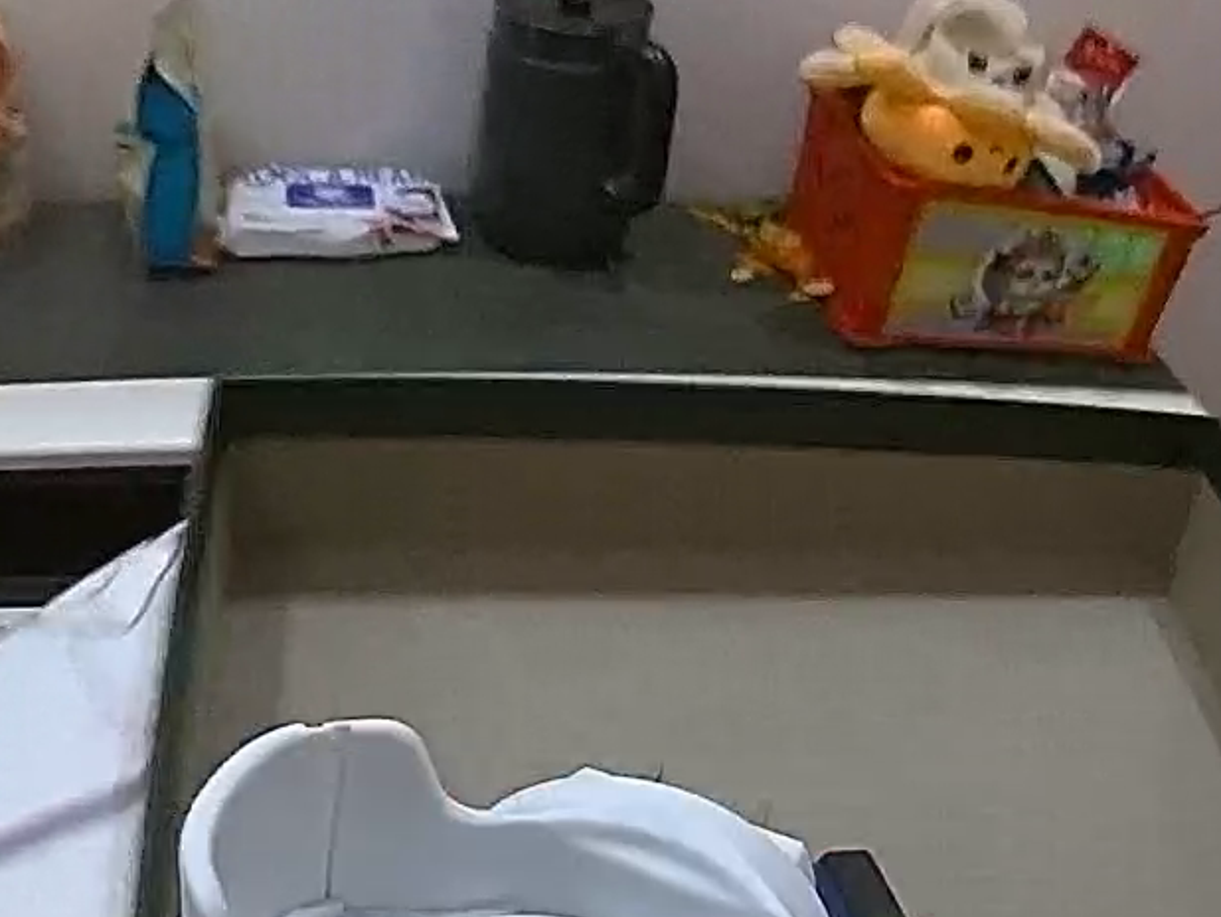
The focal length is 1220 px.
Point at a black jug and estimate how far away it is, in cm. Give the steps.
Pixel: (581, 85)
Opposite edges: (483, 109), (670, 133)
Span in pixels = √((670 − 483)² + (133 − 109)²) = 189 px
Physical span ≈ 15.0 cm
Distance = focal length × physical span ÷ span in pixels = 1220 × 15.0 ÷ 189 = 96.8 cm
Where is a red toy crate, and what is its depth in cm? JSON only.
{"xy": [923, 263], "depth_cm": 93.2}
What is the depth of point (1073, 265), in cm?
94.2
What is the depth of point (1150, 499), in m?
0.321
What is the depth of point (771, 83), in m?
1.049
